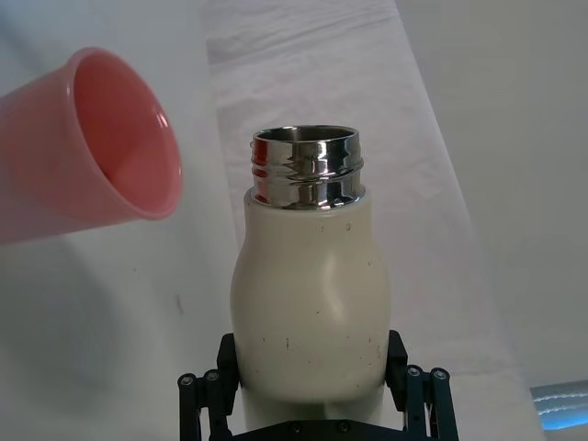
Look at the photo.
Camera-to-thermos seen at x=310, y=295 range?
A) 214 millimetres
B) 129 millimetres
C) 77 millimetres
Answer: B
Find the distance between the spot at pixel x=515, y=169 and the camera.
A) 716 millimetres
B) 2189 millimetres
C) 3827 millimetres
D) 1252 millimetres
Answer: A
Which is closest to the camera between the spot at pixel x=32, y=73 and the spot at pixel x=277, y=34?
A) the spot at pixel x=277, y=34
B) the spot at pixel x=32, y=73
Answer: B
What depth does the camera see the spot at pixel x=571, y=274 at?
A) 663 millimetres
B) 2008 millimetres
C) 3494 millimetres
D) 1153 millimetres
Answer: A
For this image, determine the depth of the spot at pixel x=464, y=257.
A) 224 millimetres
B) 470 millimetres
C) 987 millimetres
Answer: B
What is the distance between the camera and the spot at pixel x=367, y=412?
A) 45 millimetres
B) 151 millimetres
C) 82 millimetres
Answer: B
